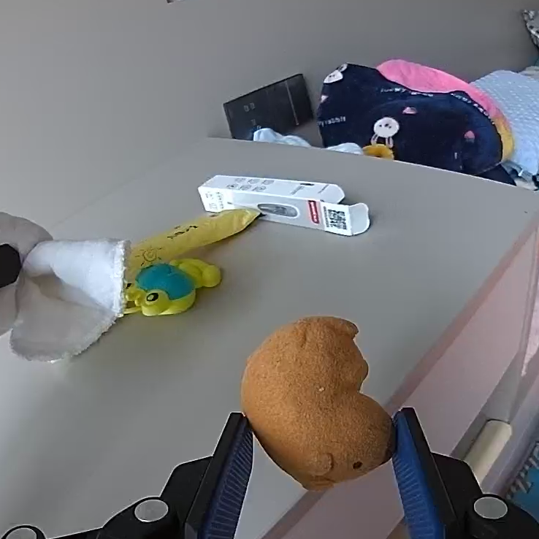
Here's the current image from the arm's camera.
Any idea how wide the brown plush toy @ [312, 420] is? Give it in millimeters.
Best guess: 29 mm.

The brown plush toy @ [312, 420]: how long? Give it in millimeters.
Probably 42 mm.

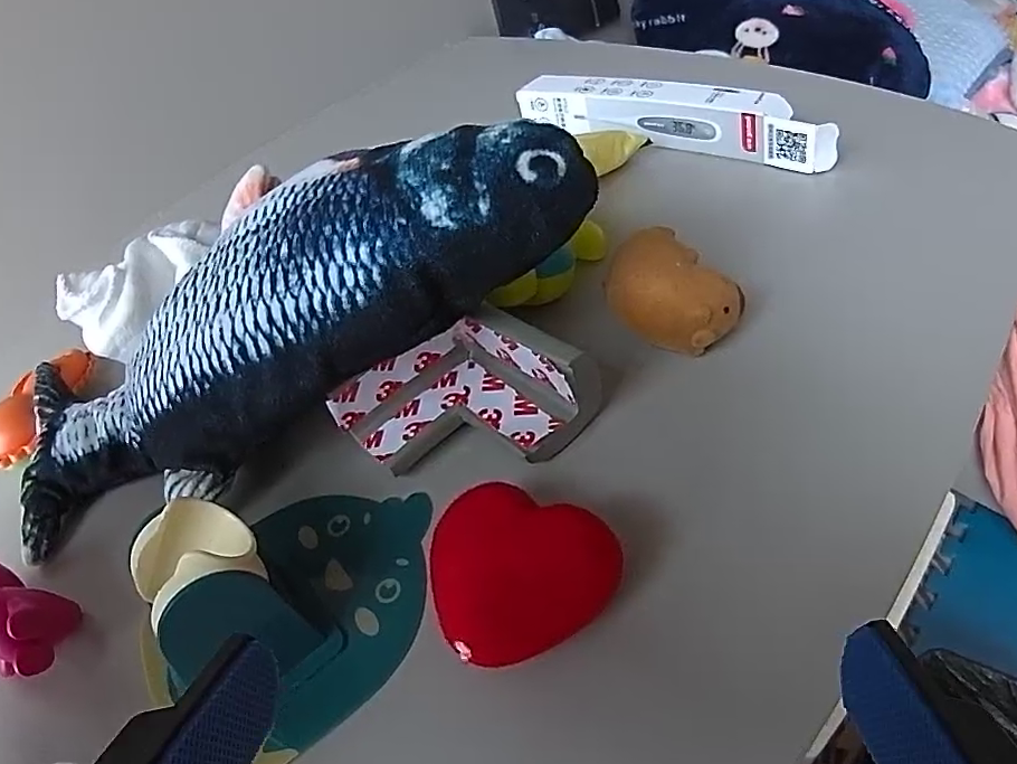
Any idea how wide the tan plush @ [678, 303] is? Give it in millimeters.
Best guess: 32 mm.

The tan plush @ [678, 303]: how long? Give it in millimeters.
Probably 45 mm.

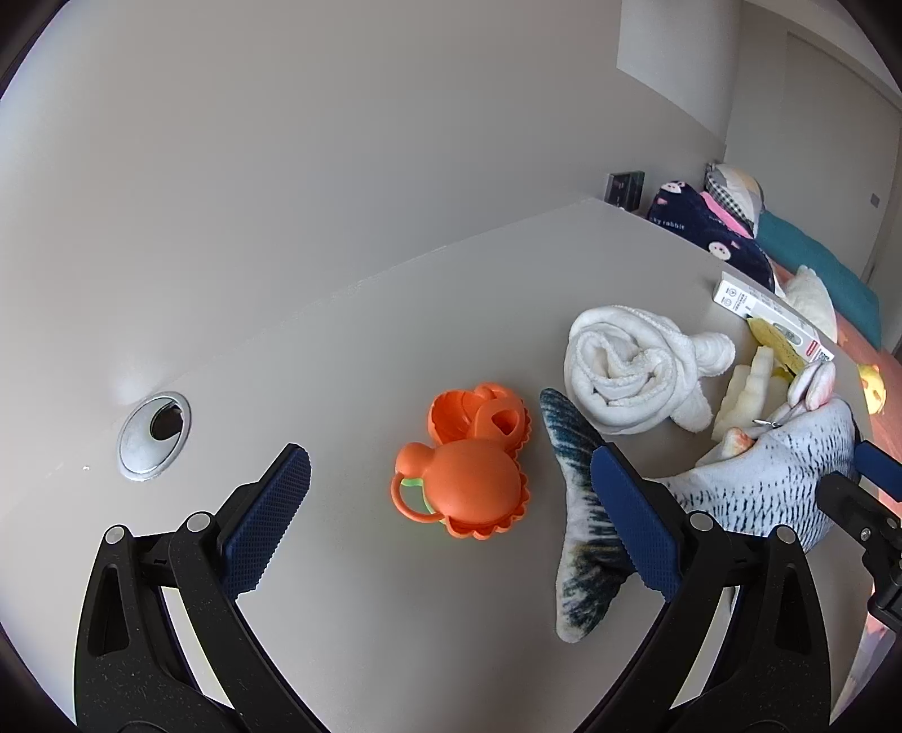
Any idea how wide the orange plastic toy @ [471, 479] is? Give it in millimeters.
Best guess: 46 mm.

